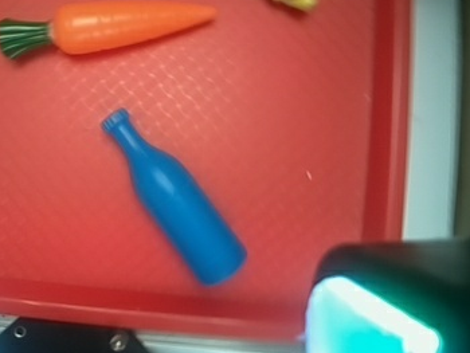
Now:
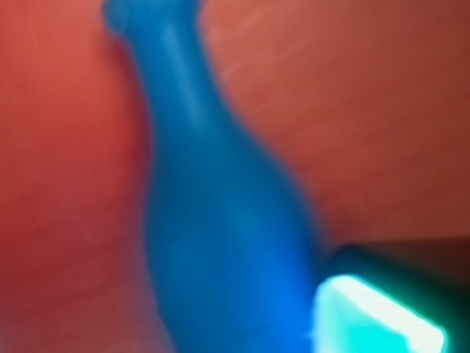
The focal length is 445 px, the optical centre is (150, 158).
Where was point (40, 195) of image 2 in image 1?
[99, 207]
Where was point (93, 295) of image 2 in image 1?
[128, 239]
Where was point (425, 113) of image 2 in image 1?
[225, 136]
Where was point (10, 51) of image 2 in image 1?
[75, 161]
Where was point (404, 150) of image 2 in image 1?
[222, 152]
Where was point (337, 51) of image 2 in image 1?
[186, 126]
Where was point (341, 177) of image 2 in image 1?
[203, 168]
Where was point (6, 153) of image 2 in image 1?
[83, 196]
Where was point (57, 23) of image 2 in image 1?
[88, 147]
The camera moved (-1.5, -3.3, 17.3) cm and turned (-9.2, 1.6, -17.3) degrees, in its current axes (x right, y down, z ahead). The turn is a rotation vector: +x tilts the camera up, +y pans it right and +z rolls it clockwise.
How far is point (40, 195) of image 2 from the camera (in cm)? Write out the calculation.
Same point in image 1: (99, 207)
Lens distortion: small
Corrected for the turn = (99, 207) rotated by (9.2, -1.6, 17.3) degrees = (85, 117)
Disparity in y = 117 - 195 = -78 px
Pixels from centre = 117 - 158 = -41 px
Depth = (focal length · move down - pixels from centre · move ahead) / disparity = (445 · (-3.3) - (-41) · 17.3) / (-78) = (-1468.5 - (-709.3)) / (-78) = -759.2 / (-78) = 9.7 cm
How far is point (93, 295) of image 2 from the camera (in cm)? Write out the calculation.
Same point in image 1: (128, 239)
Lens distortion: small
Corrected for the turn = (128, 239) rotated by (9.2, -1.6, 17.3) degrees = (104, 156)
Disparity in y = 156 - 295 = -139 px
Pixels from centre = 156 - 158 = -2 px
Depth = (focal length · move down - pixels from centre · move ahead) / disparity = (445 · (-3.3) - (-2) · 17.3) / (-139) = (-1468.5 - (-34.6)) / (-139) = -1433.9 / (-139) = 10.3 cm
